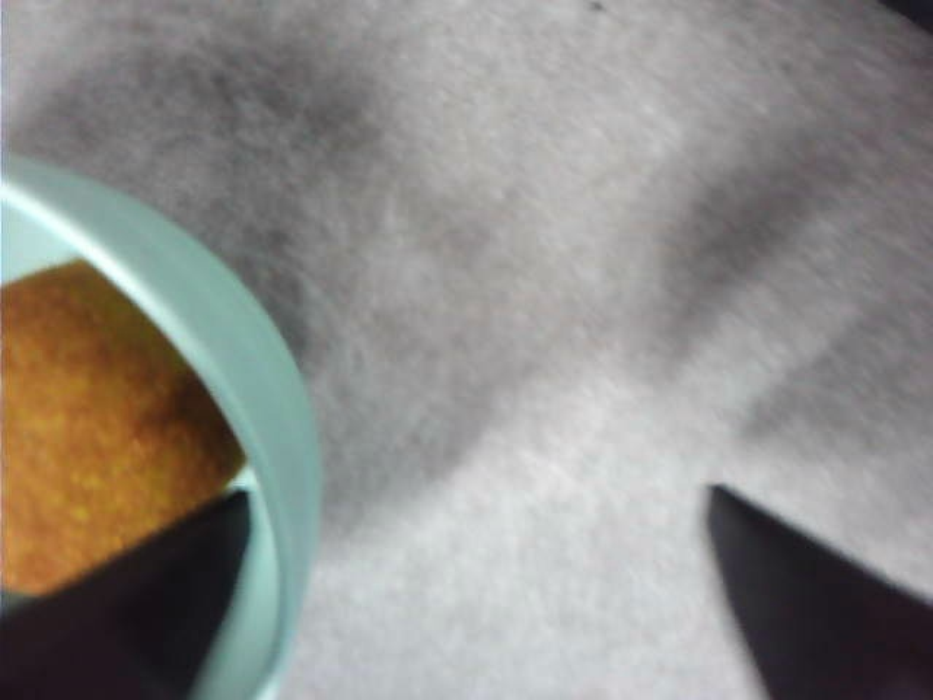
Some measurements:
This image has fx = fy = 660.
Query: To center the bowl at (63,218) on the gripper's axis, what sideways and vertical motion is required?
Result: Left 52 mm; up 58 mm
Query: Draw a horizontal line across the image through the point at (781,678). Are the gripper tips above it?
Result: Yes
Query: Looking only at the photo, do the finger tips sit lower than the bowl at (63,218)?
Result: Yes
